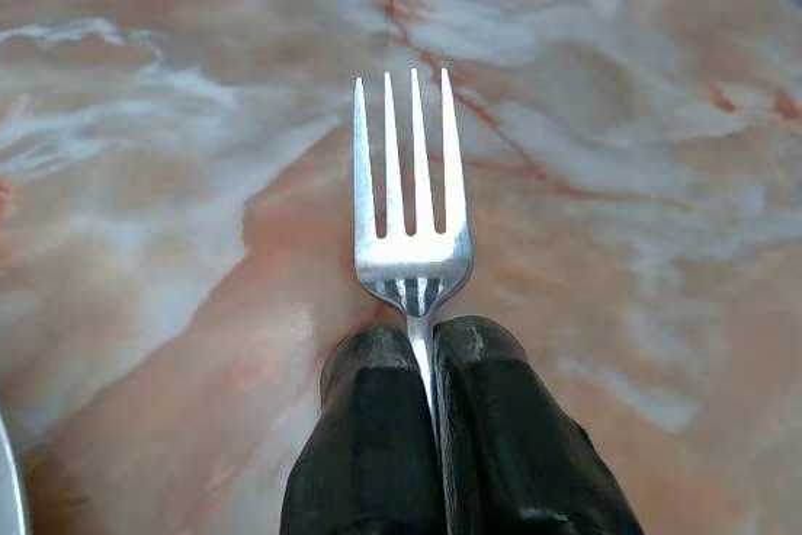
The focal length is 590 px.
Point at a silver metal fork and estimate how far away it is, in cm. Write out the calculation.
Pixel: (413, 272)
Opposite edges: (354, 259), (471, 246)
Size in the image = sqrt((471 - 354)**2 + (259 - 246)**2) = 118 px
Physical size ~ 2.6 cm
Distance from the camera = focal length * physical size / size in the image = 590 * 2.6 / 118 = 13.0 cm
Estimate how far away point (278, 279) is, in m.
0.15
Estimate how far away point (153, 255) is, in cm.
15.3
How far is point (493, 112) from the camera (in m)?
0.21
